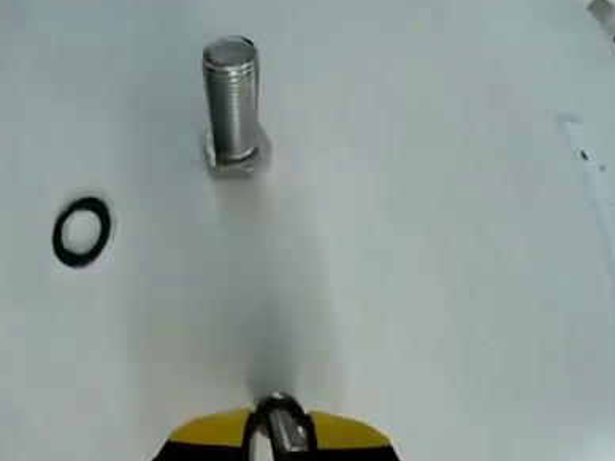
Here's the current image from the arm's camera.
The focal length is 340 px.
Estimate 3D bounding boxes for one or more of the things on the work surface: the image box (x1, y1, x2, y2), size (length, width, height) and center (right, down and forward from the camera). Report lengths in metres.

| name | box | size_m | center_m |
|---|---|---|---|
| silver metal bolt | [203, 36, 268, 177] | [0.026, 0.024, 0.066] | [-0.027, -0.044, 0.127] |

